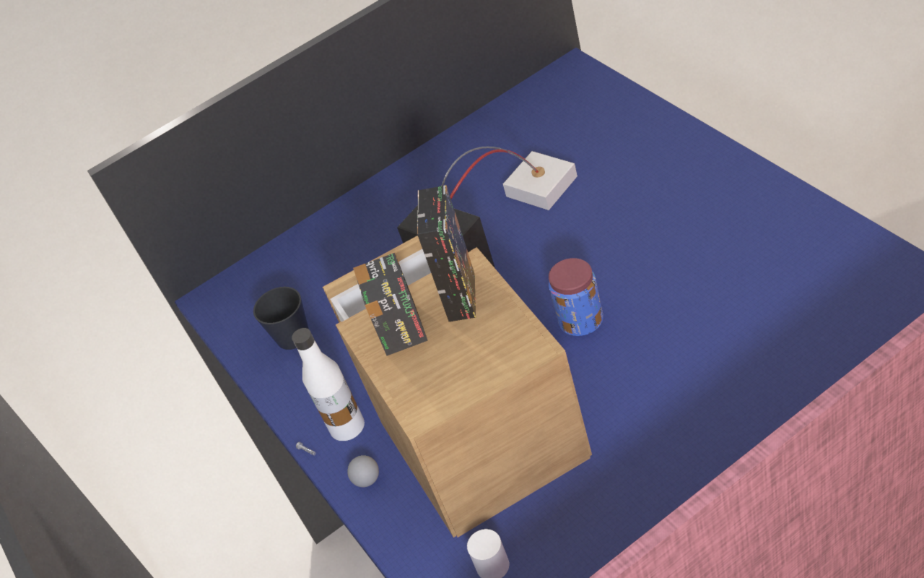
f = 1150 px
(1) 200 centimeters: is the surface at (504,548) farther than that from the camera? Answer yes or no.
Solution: No
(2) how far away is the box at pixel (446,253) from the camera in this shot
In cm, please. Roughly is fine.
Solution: 156 centimeters
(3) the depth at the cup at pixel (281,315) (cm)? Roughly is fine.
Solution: 207 centimeters
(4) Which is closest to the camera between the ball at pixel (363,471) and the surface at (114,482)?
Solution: The ball at pixel (363,471)
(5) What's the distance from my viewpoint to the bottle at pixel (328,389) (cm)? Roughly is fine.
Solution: 179 centimeters
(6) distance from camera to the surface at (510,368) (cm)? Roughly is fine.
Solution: 158 centimeters
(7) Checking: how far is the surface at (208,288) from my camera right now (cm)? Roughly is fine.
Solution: 221 centimeters
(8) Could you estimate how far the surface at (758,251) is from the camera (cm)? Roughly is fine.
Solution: 195 centimeters
